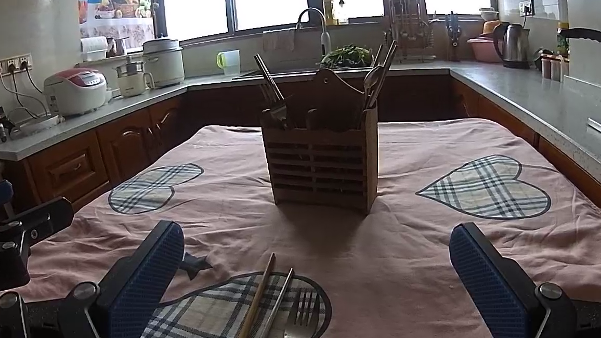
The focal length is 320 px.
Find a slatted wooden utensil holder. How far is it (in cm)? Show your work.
Pixel: (314, 166)
Endpoints: (270, 178), (377, 158)
Span in the image = sqrt((377 - 270)^2 + (178 - 158)^2) = 109 px
Physical span: about 15.4 cm
Distance from the camera = focal length * physical span / span in the image = 320 * 15.4 / 109 = 45.2 cm
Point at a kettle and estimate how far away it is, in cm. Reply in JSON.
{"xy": [514, 49], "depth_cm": 134.1}
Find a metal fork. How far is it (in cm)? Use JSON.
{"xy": [303, 319], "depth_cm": 24.8}
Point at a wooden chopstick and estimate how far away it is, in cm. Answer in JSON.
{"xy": [243, 333], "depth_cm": 23.0}
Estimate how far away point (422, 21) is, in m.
1.752
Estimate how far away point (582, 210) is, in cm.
30.4
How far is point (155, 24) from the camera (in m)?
2.394
